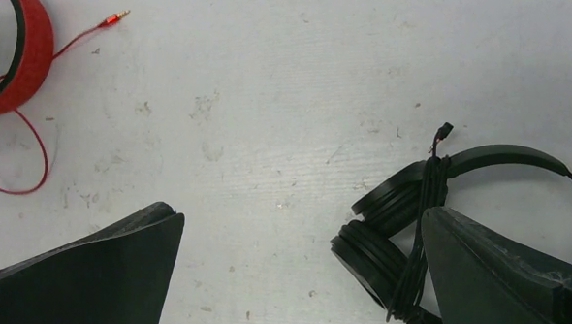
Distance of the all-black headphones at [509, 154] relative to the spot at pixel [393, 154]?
0.105 meters
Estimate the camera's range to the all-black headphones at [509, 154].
0.266 meters
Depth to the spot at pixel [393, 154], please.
0.355 meters
